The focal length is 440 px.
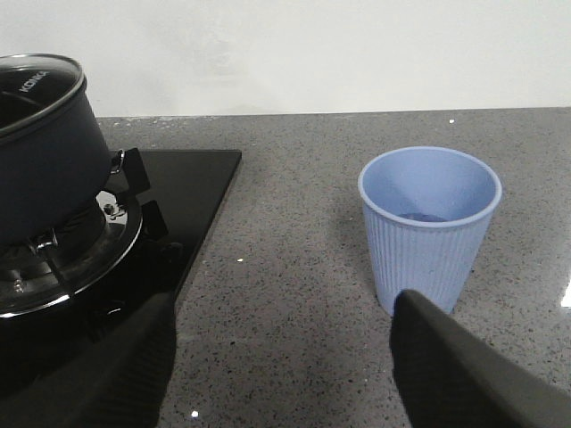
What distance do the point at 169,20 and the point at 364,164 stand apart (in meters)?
0.299

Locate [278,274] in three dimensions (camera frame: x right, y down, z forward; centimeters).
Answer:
(-0.9, 5.8, 36.5)

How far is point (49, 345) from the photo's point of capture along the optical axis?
0.328 metres

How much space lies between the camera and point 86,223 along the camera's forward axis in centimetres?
38.9

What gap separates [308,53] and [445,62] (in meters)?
0.163

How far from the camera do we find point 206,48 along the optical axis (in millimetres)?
556

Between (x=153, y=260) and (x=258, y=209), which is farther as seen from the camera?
(x=258, y=209)

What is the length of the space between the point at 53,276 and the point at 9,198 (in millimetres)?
91

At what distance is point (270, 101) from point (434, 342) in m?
0.524

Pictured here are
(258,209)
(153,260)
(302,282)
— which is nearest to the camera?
(302,282)

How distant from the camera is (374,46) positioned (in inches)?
20.57

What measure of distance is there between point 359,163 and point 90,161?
27.0cm

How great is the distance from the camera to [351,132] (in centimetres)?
53.2

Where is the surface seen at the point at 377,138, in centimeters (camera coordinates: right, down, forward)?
(10.5, -7.8, 51.5)

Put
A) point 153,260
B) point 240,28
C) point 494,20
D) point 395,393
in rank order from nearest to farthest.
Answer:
point 395,393 → point 153,260 → point 494,20 → point 240,28

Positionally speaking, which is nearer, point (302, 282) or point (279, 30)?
point (302, 282)

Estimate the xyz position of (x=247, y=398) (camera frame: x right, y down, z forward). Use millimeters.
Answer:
(-27, 125, 285)

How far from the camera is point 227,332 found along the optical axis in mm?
326

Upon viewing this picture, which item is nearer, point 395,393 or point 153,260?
point 395,393

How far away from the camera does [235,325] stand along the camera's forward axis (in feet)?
1.083

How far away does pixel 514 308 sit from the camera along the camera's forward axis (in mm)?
316

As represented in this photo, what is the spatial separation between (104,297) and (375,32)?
40.5cm

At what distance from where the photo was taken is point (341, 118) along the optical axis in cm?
56.2
